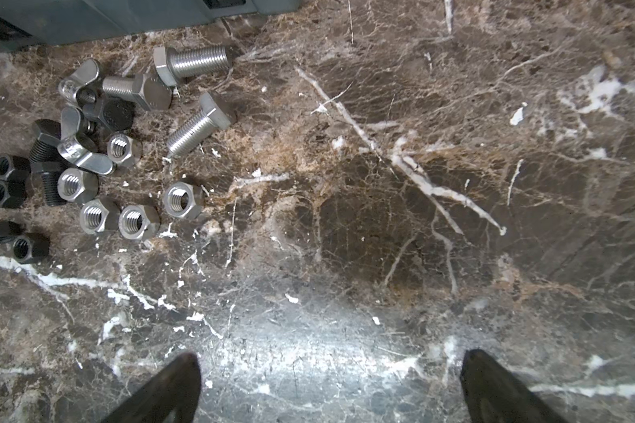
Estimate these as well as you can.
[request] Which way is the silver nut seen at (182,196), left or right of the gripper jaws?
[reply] left
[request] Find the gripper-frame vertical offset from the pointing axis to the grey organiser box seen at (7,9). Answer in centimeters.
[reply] 12.1 cm up
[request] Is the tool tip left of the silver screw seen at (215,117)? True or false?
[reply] false
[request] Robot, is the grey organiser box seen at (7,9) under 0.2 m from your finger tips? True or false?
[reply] false
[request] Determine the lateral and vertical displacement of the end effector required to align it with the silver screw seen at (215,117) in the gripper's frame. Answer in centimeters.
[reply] 7.9 cm left, 5.8 cm up
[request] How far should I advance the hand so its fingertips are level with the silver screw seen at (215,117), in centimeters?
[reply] ~12.8 cm
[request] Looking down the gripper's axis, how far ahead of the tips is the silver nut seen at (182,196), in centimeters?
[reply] ~12.4 cm
